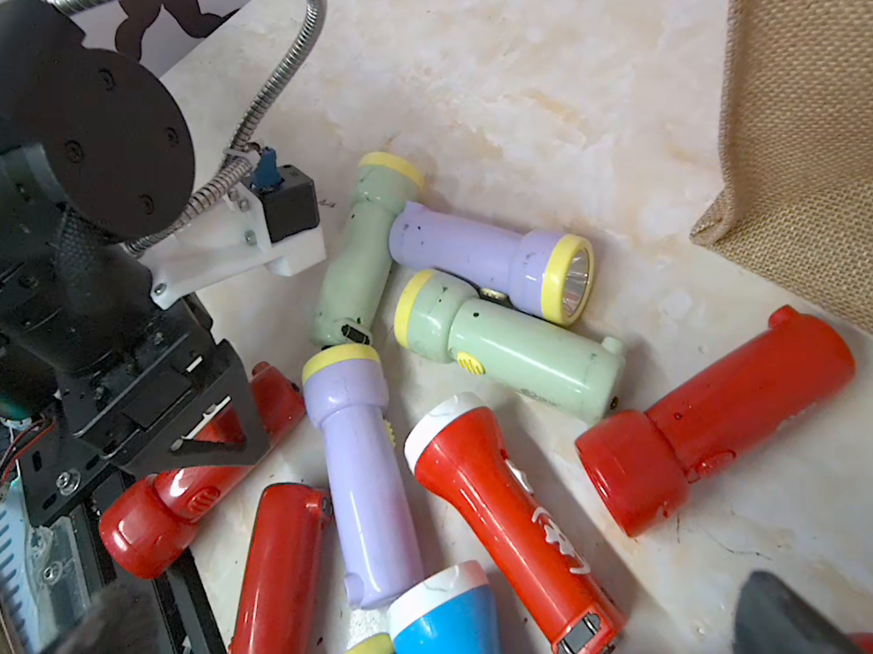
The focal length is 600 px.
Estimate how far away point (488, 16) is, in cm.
47.9
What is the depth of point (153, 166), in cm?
21.2
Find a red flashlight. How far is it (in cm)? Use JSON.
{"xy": [669, 446], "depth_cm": 25.3}
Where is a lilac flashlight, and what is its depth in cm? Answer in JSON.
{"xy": [539, 265], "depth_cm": 30.9}
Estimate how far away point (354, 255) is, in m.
0.367
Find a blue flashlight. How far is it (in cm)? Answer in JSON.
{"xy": [444, 634], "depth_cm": 24.4}
